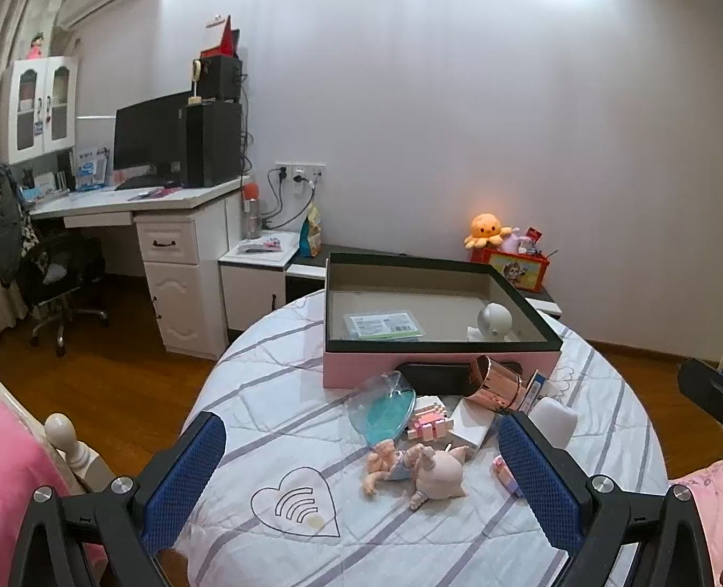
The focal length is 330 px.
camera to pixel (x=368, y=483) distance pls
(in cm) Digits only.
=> 22.4
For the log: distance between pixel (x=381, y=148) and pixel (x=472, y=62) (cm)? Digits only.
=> 60.6
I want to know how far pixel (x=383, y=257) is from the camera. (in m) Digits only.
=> 0.521
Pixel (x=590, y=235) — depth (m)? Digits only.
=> 1.404
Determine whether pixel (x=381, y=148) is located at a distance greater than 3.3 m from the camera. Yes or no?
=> no
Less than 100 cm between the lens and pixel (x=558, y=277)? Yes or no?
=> no
